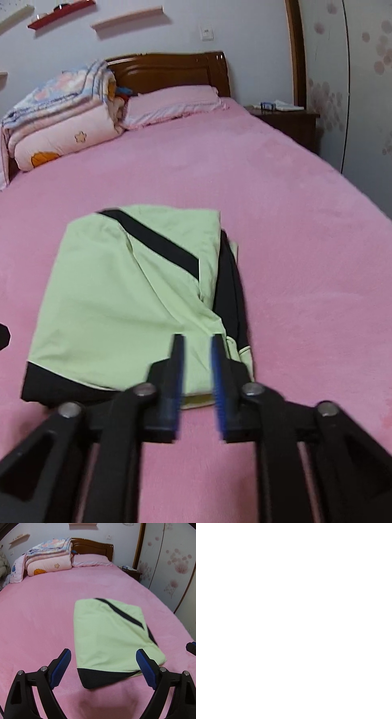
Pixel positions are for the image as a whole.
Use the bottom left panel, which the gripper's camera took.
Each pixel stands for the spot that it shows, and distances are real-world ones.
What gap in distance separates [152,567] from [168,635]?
4.969 feet

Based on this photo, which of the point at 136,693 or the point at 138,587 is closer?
the point at 136,693

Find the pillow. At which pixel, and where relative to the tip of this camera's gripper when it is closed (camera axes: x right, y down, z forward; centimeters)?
(90, 560), offset (-11.7, -91.9, 101.1)

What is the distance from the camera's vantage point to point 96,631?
0.280 metres

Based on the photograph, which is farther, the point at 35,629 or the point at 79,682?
the point at 35,629

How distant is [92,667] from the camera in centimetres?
20.0

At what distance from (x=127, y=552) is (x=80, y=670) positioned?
6.554 ft

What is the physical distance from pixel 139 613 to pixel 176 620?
0.252m

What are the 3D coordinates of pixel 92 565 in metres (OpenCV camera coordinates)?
(-0.087, -0.770, 1.138)

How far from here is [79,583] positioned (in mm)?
614

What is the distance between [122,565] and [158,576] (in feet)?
2.479

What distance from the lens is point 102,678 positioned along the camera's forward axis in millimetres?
178

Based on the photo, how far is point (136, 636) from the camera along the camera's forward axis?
0.270 meters

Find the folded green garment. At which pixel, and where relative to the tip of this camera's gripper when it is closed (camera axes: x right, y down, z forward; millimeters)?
(112, 637), offset (34, 7, 138)

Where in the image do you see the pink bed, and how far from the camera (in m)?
[35, 616], 0.339 m

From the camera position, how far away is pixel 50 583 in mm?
624

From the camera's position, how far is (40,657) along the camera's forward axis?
0.706 feet

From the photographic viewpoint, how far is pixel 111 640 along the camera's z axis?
0.846 ft

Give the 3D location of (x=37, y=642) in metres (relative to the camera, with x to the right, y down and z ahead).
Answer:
(-0.197, 0.067, 0.248)

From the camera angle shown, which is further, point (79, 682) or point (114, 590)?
point (114, 590)
